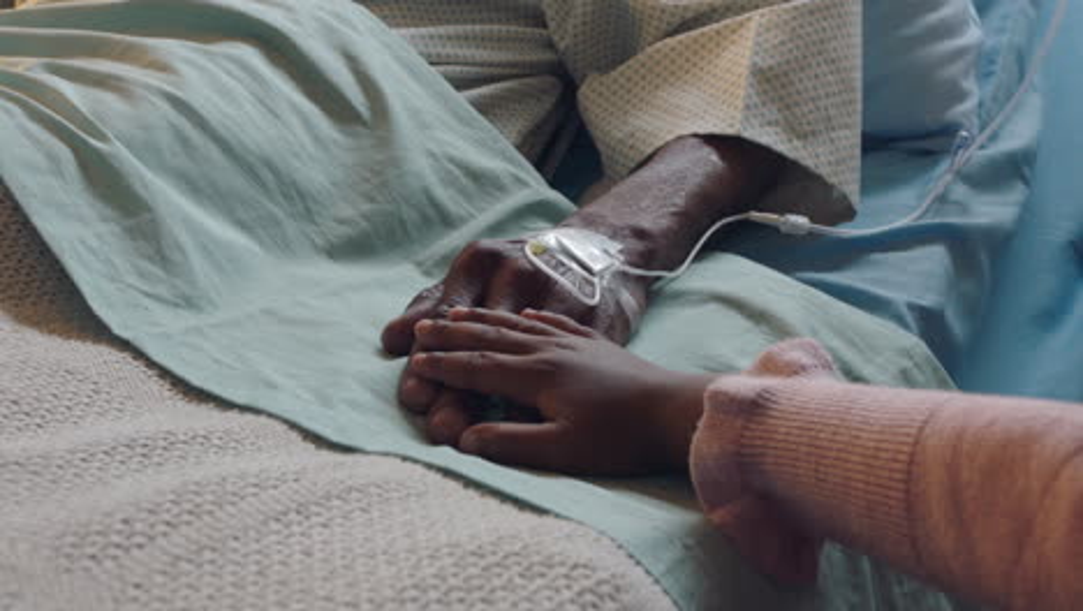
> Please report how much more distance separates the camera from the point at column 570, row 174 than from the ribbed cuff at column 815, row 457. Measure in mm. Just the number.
418
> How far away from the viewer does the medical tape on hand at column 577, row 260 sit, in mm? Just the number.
780
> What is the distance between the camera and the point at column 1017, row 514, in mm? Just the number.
546
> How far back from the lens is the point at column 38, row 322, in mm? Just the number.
672
